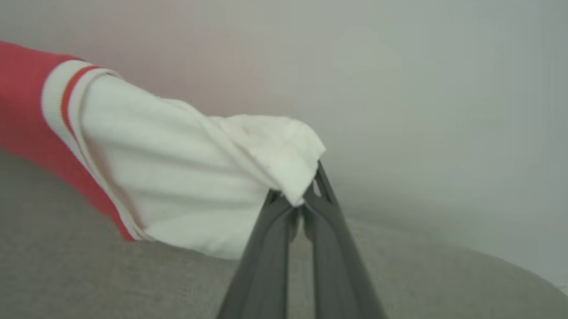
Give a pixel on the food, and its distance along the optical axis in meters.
Not in this picture
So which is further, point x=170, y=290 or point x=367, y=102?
point x=367, y=102
